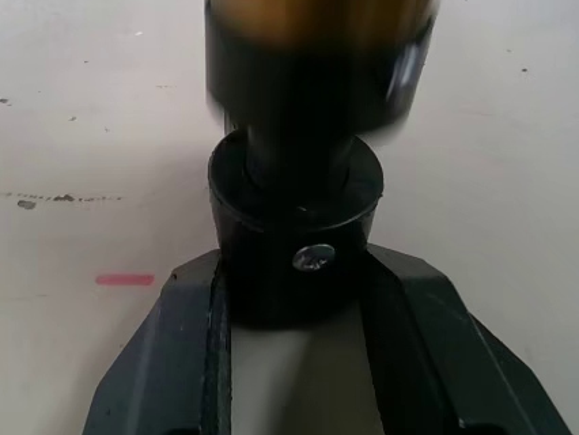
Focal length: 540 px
Prompt: What's the range from the camera to pixel (265, 186) (cm)?
Response: 7.9

Prompt: Identify the one closer to the camera: pixel (532, 87) or pixel (451, 359).
Response: pixel (451, 359)

Prompt: Which of pixel (101, 301) and pixel (473, 401) is at the greater distance from the camera?
Response: pixel (101, 301)

Prompt: Please tell me the depth of pixel (216, 261) as seen from the camera. Use cm.
Response: 8.8

Prompt: Pixel (103, 420) is how far from the camera (cm)?
Response: 6.1

